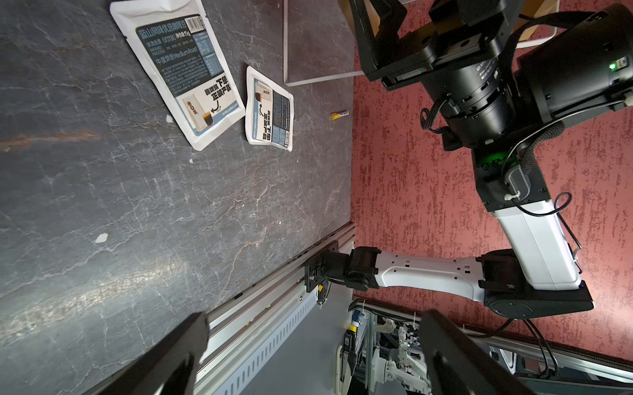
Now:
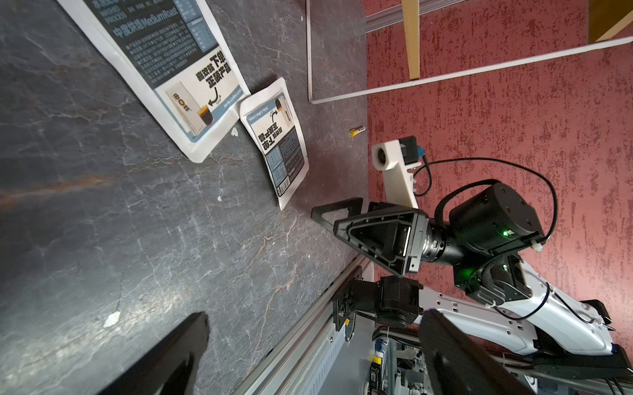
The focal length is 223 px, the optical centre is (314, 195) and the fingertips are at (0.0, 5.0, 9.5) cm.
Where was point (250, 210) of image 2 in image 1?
[220, 174]
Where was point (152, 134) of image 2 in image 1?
[132, 103]
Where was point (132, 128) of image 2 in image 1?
[115, 97]
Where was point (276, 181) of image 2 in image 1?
[246, 152]
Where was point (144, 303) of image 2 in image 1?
[126, 232]
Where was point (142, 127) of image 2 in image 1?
[124, 97]
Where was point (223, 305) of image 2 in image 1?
[193, 247]
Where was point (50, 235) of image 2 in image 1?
[56, 169]
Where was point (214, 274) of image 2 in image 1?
[186, 221]
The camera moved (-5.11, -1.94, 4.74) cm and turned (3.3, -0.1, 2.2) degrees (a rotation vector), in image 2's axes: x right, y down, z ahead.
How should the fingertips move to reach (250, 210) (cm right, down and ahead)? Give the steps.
Match in image 1: (220, 174)
Lens distortion: small
With the camera's turn undone = (220, 174) rotated by (-3.3, 0.1, -2.2) degrees = (220, 191)
Parallax in x = 220 - 250 = -30 px
Pixels from centre = 220 - 314 = -94 px
Depth = (focal length · move right - pixels from centre · move ahead) / parallax = (223 · (-5.11) - (-94) · 4.74) / (-30) = (-1139.53 - (-445.56)) / (-30) = -693.97 / (-30) = 23.1 cm
Right of the camera ≈ -6.6 cm
Down from the camera ≈ 1.4 cm
Offset = (right, down, depth) - fingertips = (-6.6, 1.4, 23.1) - (0.0, 5.0, 9.5) = (-6.6, -3.6, 13.6) cm
Between the fingers? no
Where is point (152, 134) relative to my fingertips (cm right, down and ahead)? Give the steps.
Match in image 1: (132, 103)
Lens distortion: small
With the camera's turn undone = (132, 103) rotated by (-3.3, 0.1, -2.2) degrees = (133, 125)
Parallax in x = 133 - 152 = -19 px
Pixels from centre = 133 - 314 = -181 px
Depth = (focal length · move right - pixels from centre · move ahead) / parallax = (223 · (-5.11) - (-181) · 4.74) / (-19) = (-1139.53 - (-857.94)) / (-19) = -281.59 / (-19) = 14.8 cm
Right of the camera ≈ -10.7 cm
Down from the camera ≈ -3.8 cm
Offset = (right, down, depth) - fingertips = (-10.7, -3.8, 14.8) - (0.0, 5.0, 9.5) = (-10.7, -8.8, 5.3) cm
Between the fingers? no
